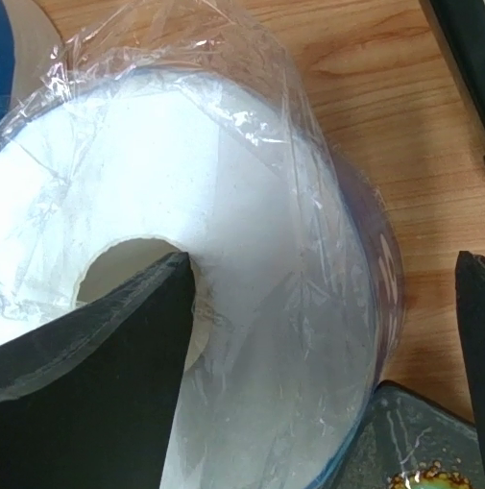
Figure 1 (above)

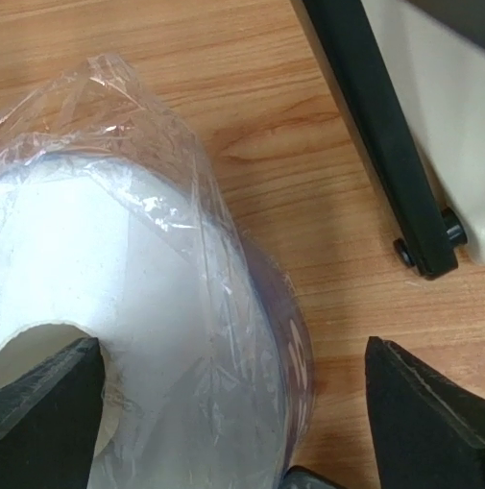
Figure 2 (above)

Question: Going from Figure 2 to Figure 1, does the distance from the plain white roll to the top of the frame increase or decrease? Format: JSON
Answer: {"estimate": "decrease"}

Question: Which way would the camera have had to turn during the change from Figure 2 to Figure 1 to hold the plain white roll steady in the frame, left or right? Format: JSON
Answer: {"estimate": "right"}

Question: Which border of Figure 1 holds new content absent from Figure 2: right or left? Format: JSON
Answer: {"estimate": "left"}

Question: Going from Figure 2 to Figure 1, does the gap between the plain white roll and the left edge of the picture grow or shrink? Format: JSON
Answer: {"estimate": "grow"}

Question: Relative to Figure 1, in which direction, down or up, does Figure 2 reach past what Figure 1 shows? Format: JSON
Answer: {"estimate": "up"}

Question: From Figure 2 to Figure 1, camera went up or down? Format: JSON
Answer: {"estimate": "down"}

